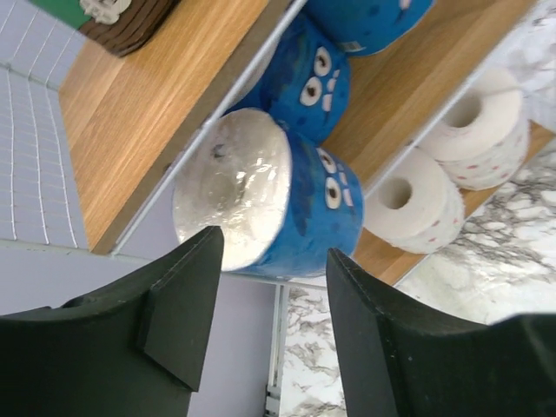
In this image, would the wooden board near (x=387, y=262) be right or left of the blue-printed paper towel roll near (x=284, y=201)?
right

In which horizontal direction in the image should the gripper be moved to line up with the barcode?
right

Up or down: where is the barcode in the image relative to the wooden board near (x=387, y=262)?
up

